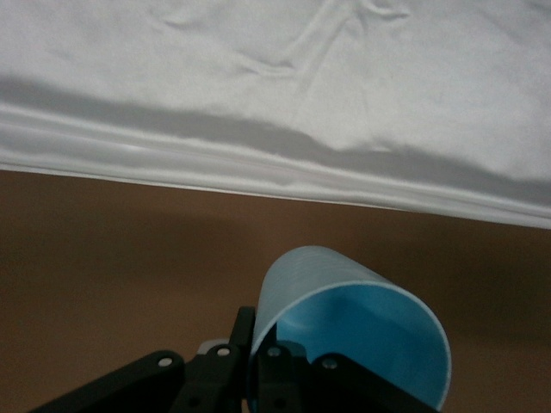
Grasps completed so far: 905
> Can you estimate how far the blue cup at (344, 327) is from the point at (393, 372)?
Approximately 4.4 centimetres.
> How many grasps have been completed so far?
905 grasps
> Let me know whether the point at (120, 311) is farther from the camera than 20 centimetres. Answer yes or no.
Yes.
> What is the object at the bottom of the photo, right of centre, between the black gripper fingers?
A cup
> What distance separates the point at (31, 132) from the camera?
Approximately 29.8 centimetres.
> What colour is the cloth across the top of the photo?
White or light grey
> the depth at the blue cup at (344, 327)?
Approximately 20.1 centimetres.
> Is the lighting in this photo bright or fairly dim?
Fairly dim
